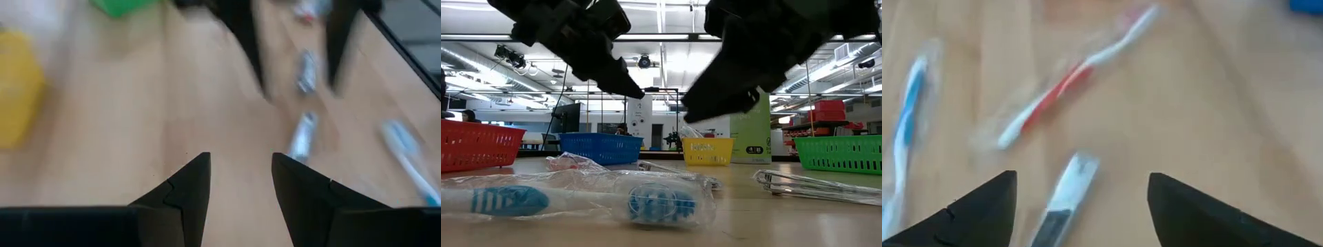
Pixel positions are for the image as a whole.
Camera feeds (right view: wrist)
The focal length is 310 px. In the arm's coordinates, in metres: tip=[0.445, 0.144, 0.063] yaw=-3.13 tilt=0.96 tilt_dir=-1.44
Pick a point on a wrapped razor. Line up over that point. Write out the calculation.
Wrapped razor: pixel (1054, 218)
Spot straight below the gripper: (1100, 233)
Gap right in the picture ≈ -0.024 m
Gap up in the picture ≈ 0.006 m
Picture right, in the arm's axes = (cos(yaw), sin(yaw)) = (cos(-3.13), sin(-3.13)) = (-1.000, -0.012)
Picture up, in the arm's axes = (-sin(yaw), cos(yaw)) = (0.012, -1.000)
Move = gap right × picture right + gap up × picture up = -0.024 × (-1.000, -0.012) + 0.006 × (0.012, -1.000) = (0.024, -0.006) m
Target = tip + move = (0.445, 0.144) + (0.024, -0.006) = (0.469, 0.138) m
Length of the move = √(0.024² + (-0.006)²) = 0.025 m
Already lined up (within 0.02 m)? 0.025 ≥ 0.02, so no
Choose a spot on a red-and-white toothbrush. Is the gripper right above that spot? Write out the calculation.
Red-and-white toothbrush: pixel (1077, 72)
Spot straight below the gripper: (1100, 233)
Gap right in the picture ≈ -0.010 m
Gap up in the picture ≈ 0.111 m
Picture right, in the arm's axes = (cos(yaw), sin(yaw)) = (cos(-3.13), sin(-3.13)) = (-1.000, -0.012)
Picture up, in the arm's axes = (-sin(yaw), cos(yaw)) = (0.012, -1.000)
Move = gap right × picture right + gap up × picture up = -0.010 × (-1.000, -0.012) + 0.111 × (0.012, -1.000) = (0.011, -0.111) m
Target = tip + move = (0.445, 0.144) + (0.011, -0.111) = (0.456, 0.033) m
Length of the move = √(0.011² + (-0.111)²) = 0.112 m
Lined up (within 0.02 m)? 0.112 ≥ 0.02, so no
